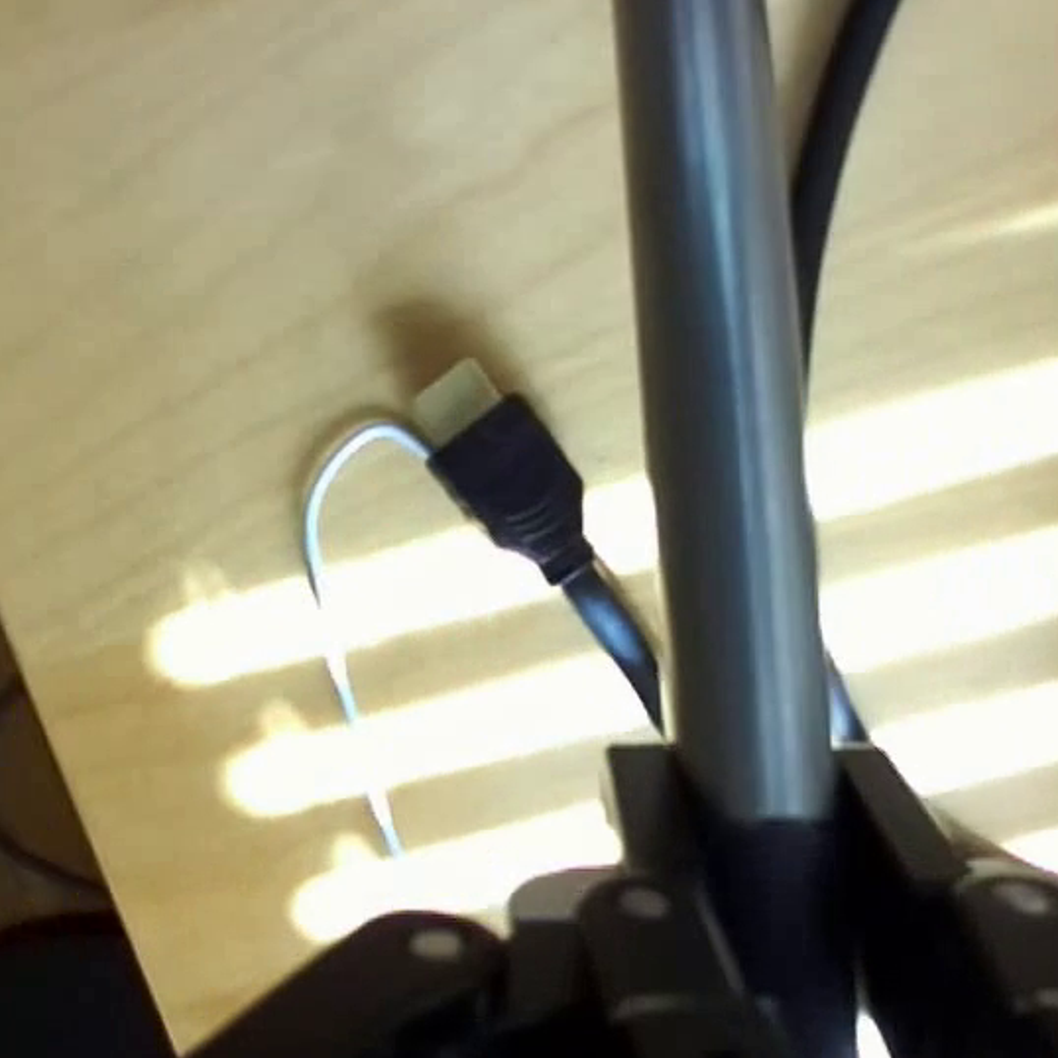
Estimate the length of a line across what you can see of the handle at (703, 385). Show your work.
Actual size ≈ 1.6 cm
Opposite edges: (643, 390), (801, 378)
Apparent size = sqrt((801 - 643)^2 + (390 - 378)^2) = 158 px
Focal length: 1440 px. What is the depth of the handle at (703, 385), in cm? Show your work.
Distance from the camera = focal length * actual size / apparent size = 1440 * 1.6 / 158 = 14.6 cm
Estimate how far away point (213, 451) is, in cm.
25.5
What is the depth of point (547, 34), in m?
0.238
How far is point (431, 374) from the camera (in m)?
0.251
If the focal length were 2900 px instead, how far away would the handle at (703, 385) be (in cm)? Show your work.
Distance from the camera = focal length * actual size / apparent size = 2900 * 1.6 / 158 = 29.4 cm
